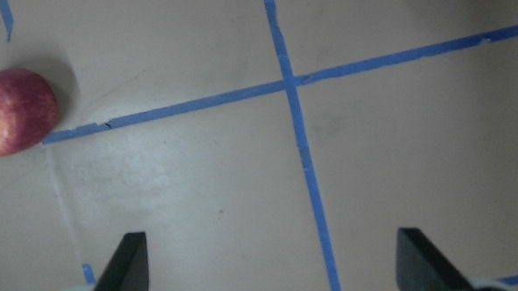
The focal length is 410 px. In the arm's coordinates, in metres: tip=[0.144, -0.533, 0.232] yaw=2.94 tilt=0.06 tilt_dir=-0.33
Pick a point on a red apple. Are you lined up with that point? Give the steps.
Red apple: pixel (6, 109)
Where the gripper would land: (266, 127)
Offset right in the image ≈ -0.210 m
Offset up in the image ≈ 0.030 m
Image right, in the arm's axes = (cos(yaw), sin(yaw)) = (cos(2.94), sin(2.94)) = (-0.980, 0.200)
Image up, in the arm's axes = (-sin(yaw), cos(yaw)) = (-0.200, -0.980)
Move = offset right × image right + offset up × image up = -0.210 × (-0.980, 0.200) + 0.030 × (-0.200, -0.980) = (0.200, -0.071) m
Target = tip + move = (0.144, -0.533) + (0.200, -0.071) = (0.344, -0.604) m
Distance to move = √(0.200² + (-0.071)²) = 0.212 m
Lined up (within 0.02 m)? 0.212 ≥ 0.02, so no
